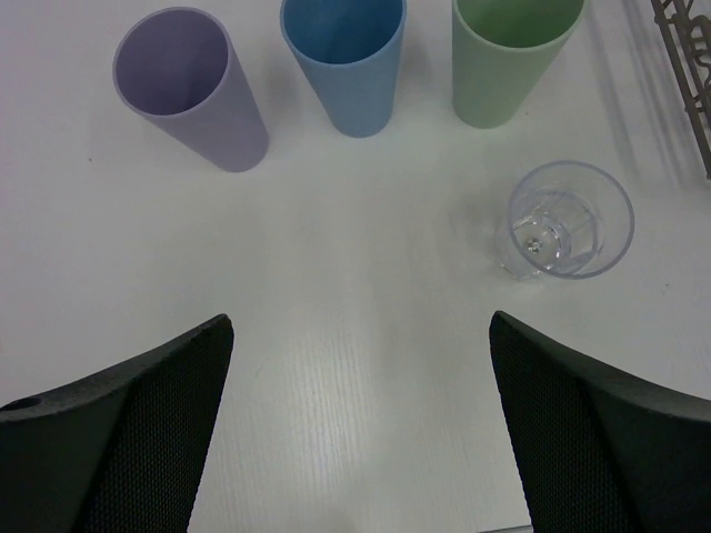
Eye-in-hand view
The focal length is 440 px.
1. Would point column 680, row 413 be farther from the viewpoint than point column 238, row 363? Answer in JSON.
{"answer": false}
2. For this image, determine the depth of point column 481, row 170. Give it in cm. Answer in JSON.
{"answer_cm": 39.5}
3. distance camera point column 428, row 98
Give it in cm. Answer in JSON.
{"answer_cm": 41.3}
